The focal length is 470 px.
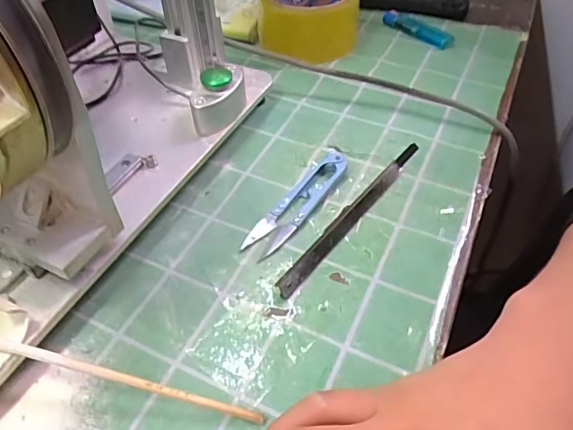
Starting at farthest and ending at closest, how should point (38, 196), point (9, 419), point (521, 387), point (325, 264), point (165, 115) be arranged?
point (165, 115) → point (325, 264) → point (38, 196) → point (9, 419) → point (521, 387)

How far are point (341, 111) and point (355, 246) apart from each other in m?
0.14

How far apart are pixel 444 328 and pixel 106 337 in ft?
0.61

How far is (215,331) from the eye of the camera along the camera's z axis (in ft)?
0.86

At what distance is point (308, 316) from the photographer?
266mm

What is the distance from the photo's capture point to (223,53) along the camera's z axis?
40.4cm

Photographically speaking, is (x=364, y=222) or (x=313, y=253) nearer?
(x=313, y=253)

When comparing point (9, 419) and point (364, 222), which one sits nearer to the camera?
point (9, 419)

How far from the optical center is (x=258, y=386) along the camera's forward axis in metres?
0.24

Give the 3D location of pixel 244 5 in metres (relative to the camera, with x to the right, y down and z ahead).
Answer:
(-0.045, -0.222, 0.500)

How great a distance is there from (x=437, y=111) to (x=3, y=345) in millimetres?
342

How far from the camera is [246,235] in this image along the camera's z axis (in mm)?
306

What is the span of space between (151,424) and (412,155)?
249 mm

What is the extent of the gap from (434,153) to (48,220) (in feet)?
0.88

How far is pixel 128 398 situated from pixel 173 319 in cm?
4.7

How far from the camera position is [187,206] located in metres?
0.32

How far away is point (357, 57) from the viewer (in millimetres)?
447

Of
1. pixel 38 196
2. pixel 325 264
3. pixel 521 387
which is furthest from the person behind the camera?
pixel 325 264

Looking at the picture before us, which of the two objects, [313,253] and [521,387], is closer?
[521,387]

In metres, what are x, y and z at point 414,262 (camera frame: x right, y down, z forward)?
(0.079, 0.029, 0.291)

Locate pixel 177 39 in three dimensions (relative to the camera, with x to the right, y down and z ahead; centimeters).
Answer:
(-8.2, -13.1, 35.3)

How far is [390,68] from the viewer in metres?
0.44

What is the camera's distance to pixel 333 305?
0.887 feet
